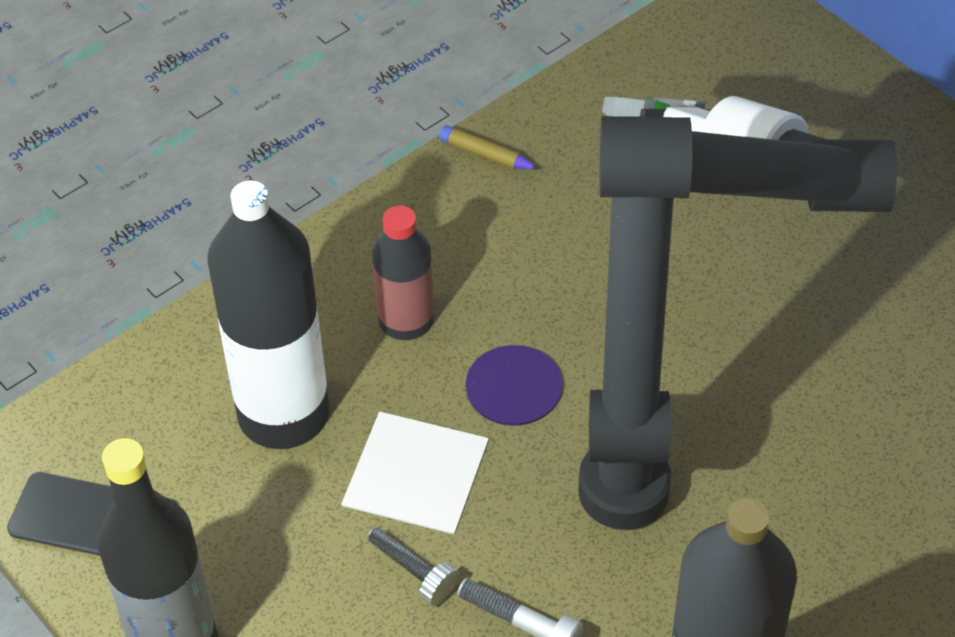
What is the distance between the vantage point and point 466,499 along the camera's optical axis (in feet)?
6.03

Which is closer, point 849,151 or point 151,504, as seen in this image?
point 151,504

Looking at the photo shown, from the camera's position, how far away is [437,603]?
1767 millimetres

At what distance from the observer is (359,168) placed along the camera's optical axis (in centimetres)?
290.9

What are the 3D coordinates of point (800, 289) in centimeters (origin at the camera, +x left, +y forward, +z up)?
(-32.0, 198.6, 2.9)

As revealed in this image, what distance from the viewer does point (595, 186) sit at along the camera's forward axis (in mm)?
2072

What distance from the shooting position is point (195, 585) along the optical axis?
64.47 inches

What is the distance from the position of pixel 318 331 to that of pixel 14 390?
39.23 inches

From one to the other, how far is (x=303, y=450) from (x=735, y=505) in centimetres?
54.1

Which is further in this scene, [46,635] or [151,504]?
[46,635]

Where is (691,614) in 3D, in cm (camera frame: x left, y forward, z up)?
(-16.3, 152.4, -22.5)

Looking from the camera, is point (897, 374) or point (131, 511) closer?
point (131, 511)

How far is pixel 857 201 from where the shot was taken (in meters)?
1.74

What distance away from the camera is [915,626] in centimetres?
175.3

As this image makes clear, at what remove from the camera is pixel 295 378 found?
1.80 meters

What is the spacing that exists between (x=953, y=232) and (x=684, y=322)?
301 mm

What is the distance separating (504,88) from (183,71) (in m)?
0.49
